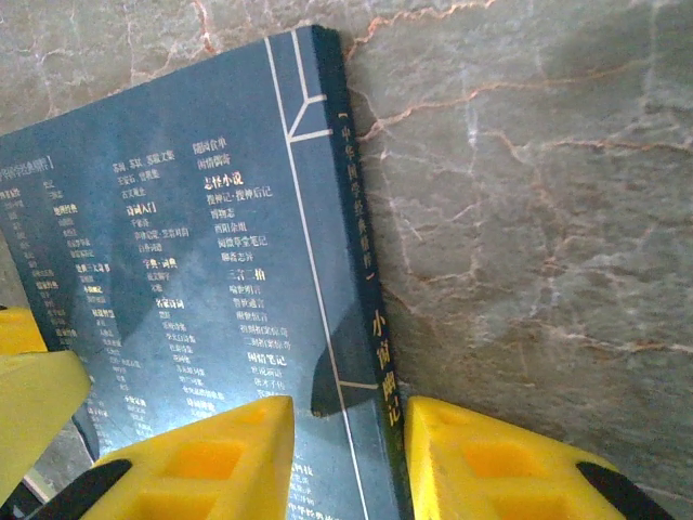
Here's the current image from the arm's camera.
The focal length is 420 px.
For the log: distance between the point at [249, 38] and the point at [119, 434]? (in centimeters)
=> 13.1 cm
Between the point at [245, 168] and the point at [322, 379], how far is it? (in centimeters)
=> 4.6 cm
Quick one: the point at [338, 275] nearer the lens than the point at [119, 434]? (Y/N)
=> Y
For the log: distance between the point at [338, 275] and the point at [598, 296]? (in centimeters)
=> 4.3 cm
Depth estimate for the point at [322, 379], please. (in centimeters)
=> 8.9 cm
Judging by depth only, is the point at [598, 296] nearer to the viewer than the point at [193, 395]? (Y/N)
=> Y
